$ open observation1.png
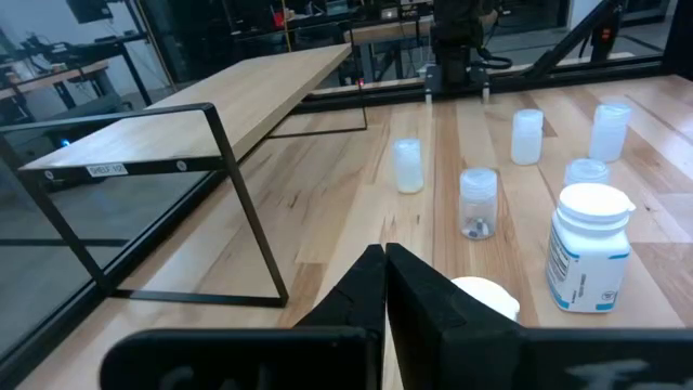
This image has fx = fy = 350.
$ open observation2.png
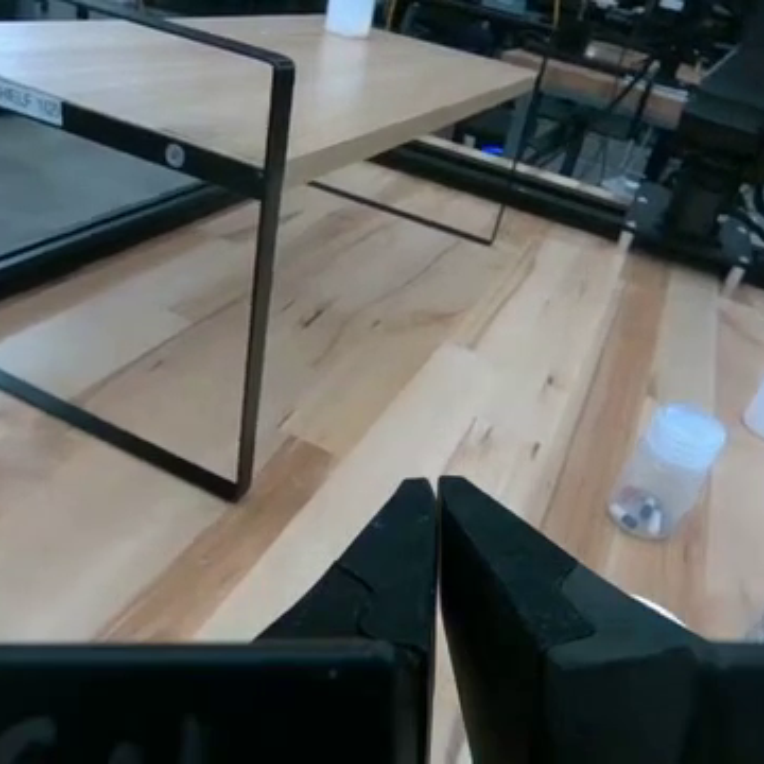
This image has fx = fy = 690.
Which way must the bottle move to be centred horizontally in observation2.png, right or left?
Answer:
Left.
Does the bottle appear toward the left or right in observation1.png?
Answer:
Right.
